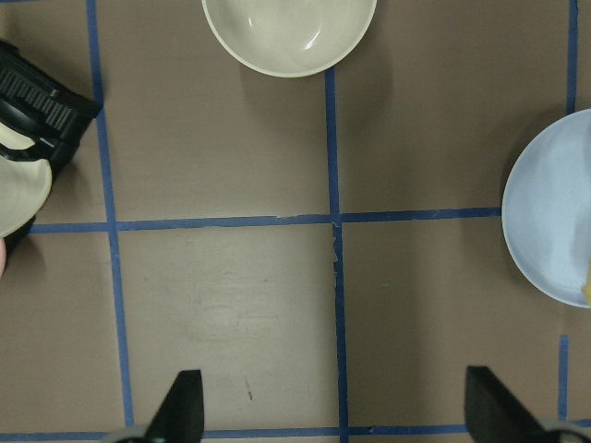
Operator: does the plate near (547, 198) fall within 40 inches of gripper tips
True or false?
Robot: true
